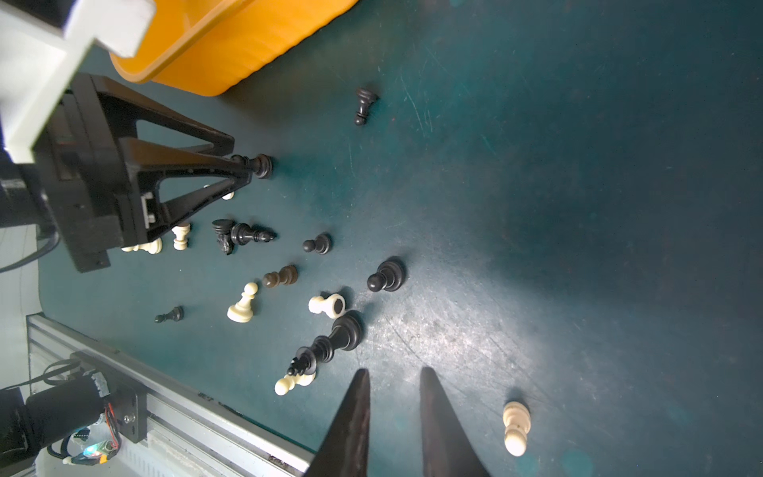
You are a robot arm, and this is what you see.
[request] Depth to the upright black pawn seen at (263, 166), please.
[reply] Around 9.5 inches.
[request] Depth to the yellow storage box seen at (248, 45), please.
[reply] Around 8.1 inches.
[request] Depth to the cream pawn seen at (516, 425), please.
[reply] Around 6.0 inches.
[request] Does aligning the hand with the cream pawn seen at (516, 425) involve moving right? (Y/N)
[reply] Y.
[request] Determine the lateral and vertical displacement of the end effector required to align it with the yellow storage box seen at (248, 45) in the gripper frame.
[reply] Left 4.3 inches, then up 4.6 inches.
[request] lateral/vertical alignment correction for the upright black pawn seen at (263, 166)
[reply] Left 4.5 inches, then up 1.2 inches.
